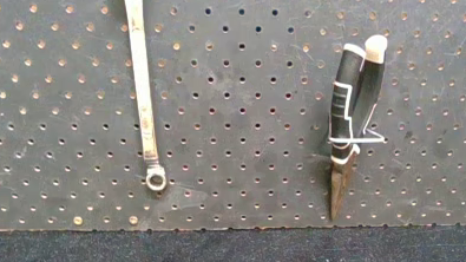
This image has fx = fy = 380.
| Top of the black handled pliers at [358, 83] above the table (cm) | 17.2 |
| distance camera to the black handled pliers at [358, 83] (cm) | 31.3 |
